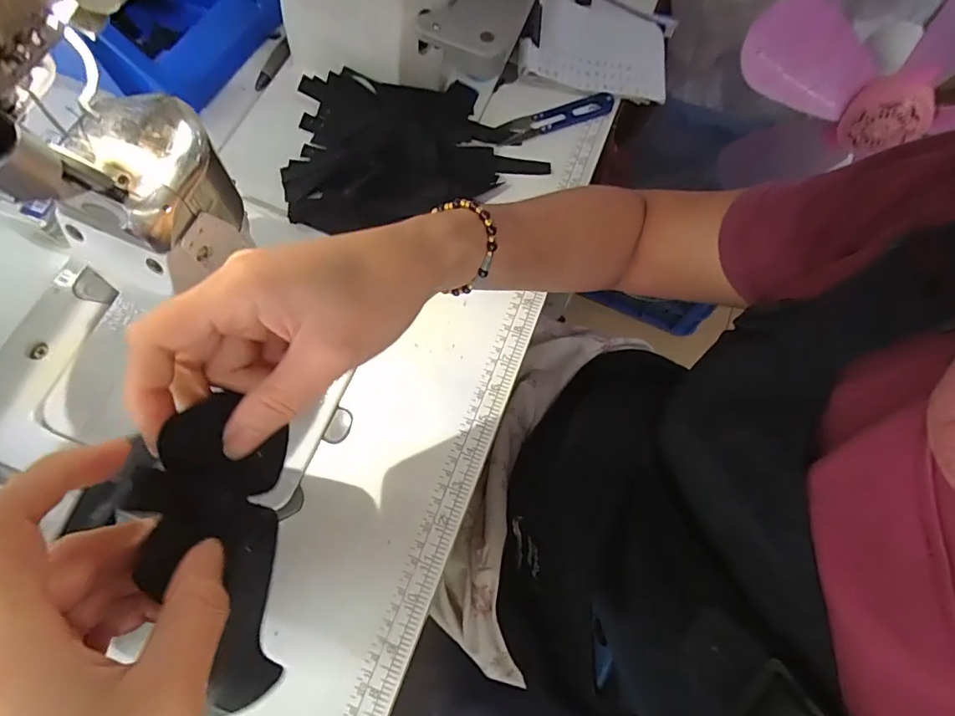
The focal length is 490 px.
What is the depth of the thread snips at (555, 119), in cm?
46.0
